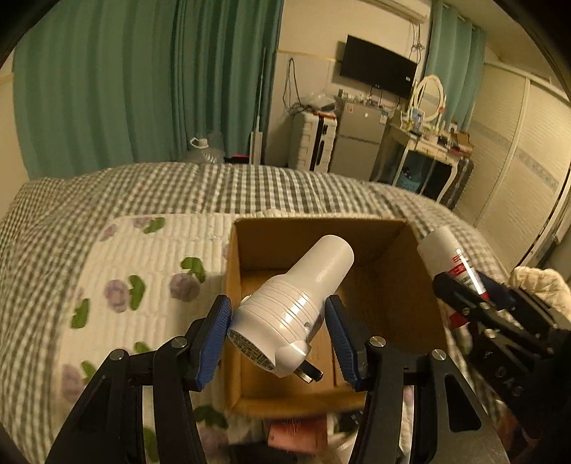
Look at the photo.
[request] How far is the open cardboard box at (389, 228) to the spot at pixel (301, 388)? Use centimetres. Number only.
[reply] 22.8
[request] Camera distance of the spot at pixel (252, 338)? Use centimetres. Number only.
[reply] 9.4
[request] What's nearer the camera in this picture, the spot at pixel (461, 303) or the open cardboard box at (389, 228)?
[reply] spot at pixel (461, 303)
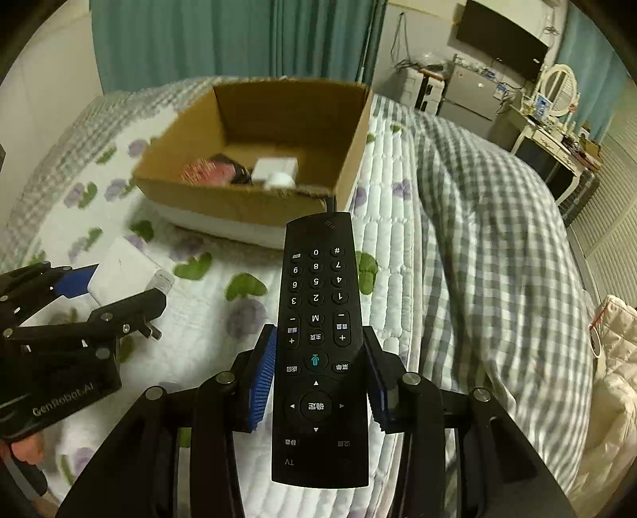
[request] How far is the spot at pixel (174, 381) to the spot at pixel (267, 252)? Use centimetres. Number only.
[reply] 17.2
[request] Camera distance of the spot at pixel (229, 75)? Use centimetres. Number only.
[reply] 125.2
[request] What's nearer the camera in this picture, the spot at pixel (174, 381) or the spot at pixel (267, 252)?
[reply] spot at pixel (174, 381)
